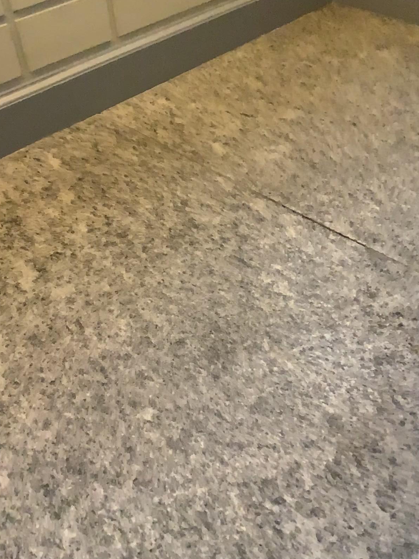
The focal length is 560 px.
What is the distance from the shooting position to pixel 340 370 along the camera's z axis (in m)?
1.94

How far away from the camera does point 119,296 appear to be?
225cm

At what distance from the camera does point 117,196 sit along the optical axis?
2.74 meters

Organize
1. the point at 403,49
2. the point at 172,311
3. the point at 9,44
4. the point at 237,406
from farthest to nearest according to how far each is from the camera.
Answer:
1. the point at 403,49
2. the point at 9,44
3. the point at 172,311
4. the point at 237,406

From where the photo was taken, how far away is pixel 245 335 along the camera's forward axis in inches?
81.4

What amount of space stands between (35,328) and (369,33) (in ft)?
10.9

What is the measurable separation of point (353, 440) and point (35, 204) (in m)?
1.85

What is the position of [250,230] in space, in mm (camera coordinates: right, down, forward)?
(186, -220, 2514)

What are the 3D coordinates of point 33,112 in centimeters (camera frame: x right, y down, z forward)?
(-95, -90, 304)

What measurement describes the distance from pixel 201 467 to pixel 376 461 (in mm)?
535

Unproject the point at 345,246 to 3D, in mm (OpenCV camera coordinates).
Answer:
(589, -143, 2411)

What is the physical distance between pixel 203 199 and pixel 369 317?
1.01 metres

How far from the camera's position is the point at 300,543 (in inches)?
60.0

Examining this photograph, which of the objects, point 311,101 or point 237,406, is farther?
point 311,101

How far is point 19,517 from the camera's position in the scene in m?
1.62

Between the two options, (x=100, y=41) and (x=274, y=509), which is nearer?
(x=274, y=509)

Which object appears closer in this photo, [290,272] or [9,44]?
[290,272]

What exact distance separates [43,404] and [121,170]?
56.0 inches

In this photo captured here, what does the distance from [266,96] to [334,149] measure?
2.33 feet

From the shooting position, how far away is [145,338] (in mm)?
2085

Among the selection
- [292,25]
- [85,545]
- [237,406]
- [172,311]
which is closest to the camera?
[85,545]

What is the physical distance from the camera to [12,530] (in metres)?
1.59

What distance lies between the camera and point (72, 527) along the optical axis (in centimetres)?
159
